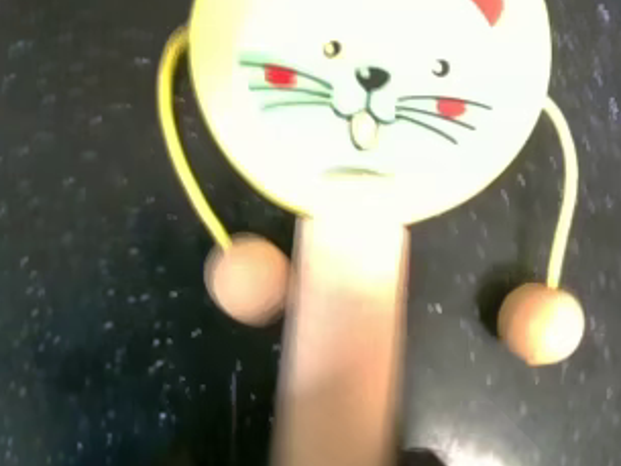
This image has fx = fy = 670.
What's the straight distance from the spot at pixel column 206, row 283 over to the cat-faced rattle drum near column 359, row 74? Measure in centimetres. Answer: I'd say 3.7 cm.
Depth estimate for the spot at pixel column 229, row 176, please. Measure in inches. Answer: 3.9 in from the camera.
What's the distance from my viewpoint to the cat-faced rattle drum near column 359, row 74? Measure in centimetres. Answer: It's about 8.4 cm away.
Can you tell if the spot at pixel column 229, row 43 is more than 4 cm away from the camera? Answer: yes
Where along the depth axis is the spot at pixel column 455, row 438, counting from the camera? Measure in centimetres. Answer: 10.2 cm from the camera.
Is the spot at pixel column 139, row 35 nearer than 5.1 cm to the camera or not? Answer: no
